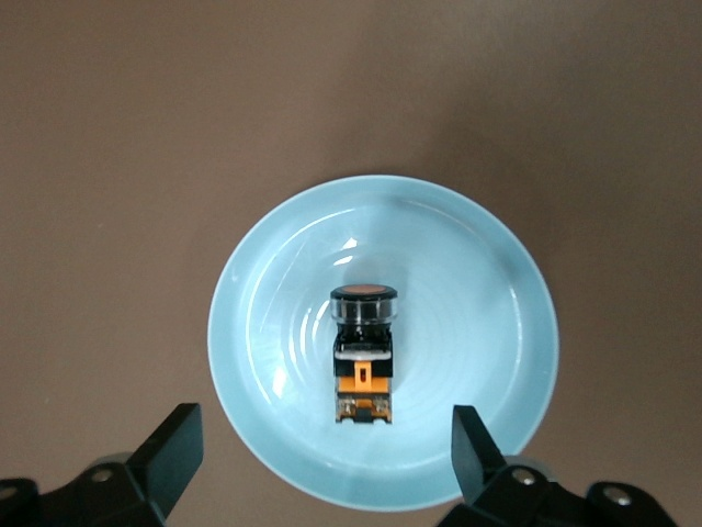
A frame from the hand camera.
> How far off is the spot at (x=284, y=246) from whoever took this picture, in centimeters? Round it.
23 cm
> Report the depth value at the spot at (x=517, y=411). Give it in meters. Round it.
0.23 m
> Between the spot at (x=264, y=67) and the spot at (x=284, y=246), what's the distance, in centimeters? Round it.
10 cm
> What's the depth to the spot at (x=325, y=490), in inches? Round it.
9 in
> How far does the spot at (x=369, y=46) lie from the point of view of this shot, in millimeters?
218 mm
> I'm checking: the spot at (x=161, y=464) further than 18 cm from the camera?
no
